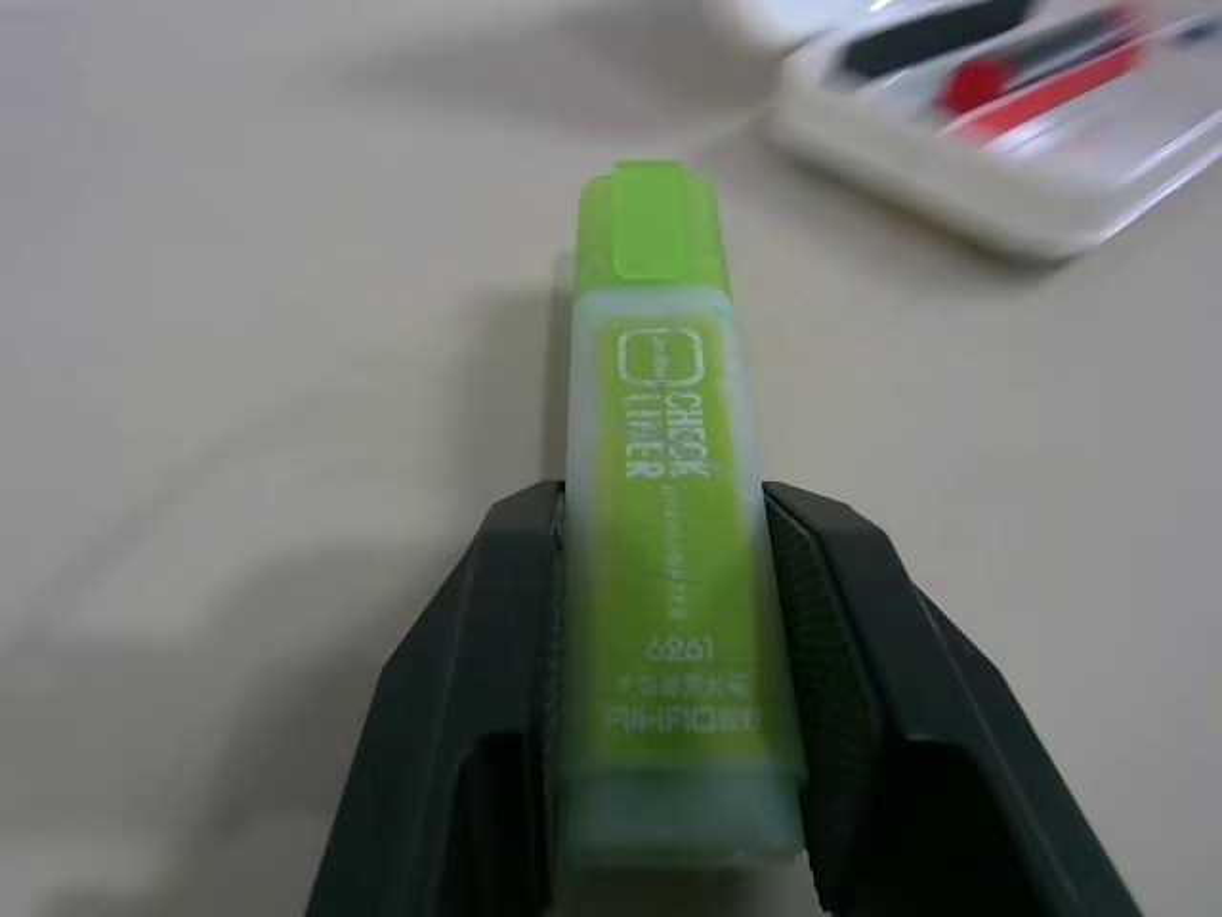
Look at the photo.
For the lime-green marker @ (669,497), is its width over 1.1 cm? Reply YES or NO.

YES

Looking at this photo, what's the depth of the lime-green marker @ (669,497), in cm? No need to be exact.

roughly 9 cm

